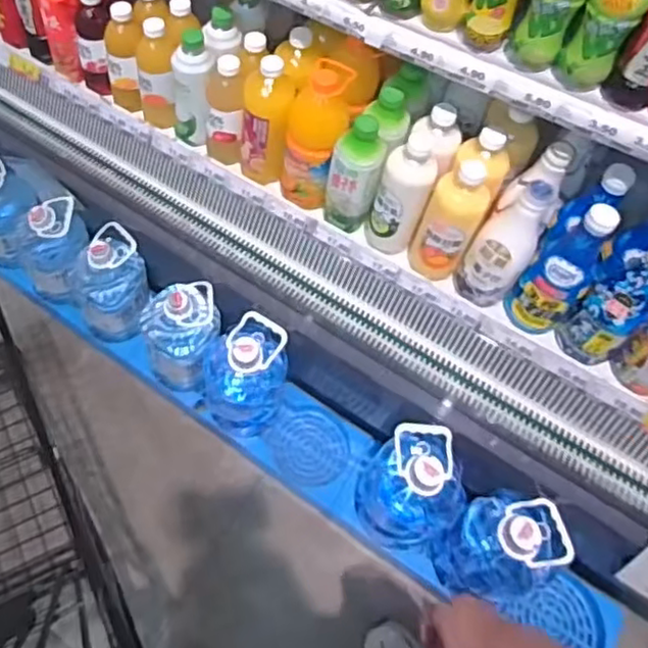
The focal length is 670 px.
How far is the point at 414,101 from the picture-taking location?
3.949 ft

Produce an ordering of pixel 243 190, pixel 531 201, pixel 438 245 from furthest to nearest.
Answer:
1. pixel 243 190
2. pixel 438 245
3. pixel 531 201

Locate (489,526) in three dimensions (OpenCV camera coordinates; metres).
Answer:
(0.270, 0.322, 1.285)

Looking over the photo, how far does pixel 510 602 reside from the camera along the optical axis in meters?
1.368

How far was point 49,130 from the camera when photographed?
54.63 inches

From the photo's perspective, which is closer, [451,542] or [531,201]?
[531,201]

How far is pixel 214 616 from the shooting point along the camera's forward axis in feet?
4.333

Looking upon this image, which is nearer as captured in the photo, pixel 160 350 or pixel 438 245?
pixel 438 245

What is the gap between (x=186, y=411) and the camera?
145.4cm

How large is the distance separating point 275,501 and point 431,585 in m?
0.313

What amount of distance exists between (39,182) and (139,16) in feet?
1.573

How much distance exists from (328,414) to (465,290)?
41.1 cm

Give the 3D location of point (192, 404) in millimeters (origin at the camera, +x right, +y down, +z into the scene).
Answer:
(-282, 154, 1440)

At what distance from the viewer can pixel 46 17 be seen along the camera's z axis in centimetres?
119.3

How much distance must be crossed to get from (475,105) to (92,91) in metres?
0.789

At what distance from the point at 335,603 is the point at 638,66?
3.338 feet

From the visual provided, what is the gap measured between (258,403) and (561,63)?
0.856m

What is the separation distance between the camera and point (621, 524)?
3.808ft

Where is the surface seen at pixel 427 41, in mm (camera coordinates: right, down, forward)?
(153, -422, 948)

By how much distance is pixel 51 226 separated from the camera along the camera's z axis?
130.3cm

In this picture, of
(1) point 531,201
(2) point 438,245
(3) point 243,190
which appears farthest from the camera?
(3) point 243,190

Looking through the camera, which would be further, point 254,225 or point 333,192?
point 254,225

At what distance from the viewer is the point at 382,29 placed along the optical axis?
0.958 m
